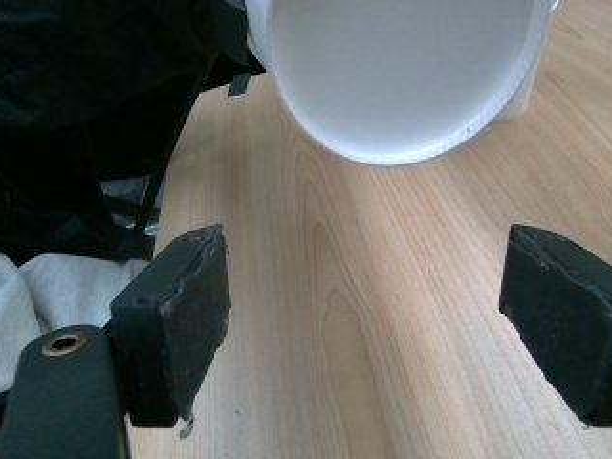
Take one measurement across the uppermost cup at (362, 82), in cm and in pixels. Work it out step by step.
True size ≈ 5.2 cm
Endpoints: (274, 82), (523, 82)
Size in the image = 523 - 274 = 249 px
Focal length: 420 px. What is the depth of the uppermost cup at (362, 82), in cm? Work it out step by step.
Distance from the camera = focal length × true size / size in the image = 420 × 5.2 / 249 = 8.8 cm
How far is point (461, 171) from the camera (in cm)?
29.7
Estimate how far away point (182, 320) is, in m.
0.072
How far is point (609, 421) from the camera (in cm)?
7.0
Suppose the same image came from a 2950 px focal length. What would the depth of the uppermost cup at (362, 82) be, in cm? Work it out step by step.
Distance from the camera = focal length × true size / size in the image = 2950 × 5.2 / 249 = 61.6 cm
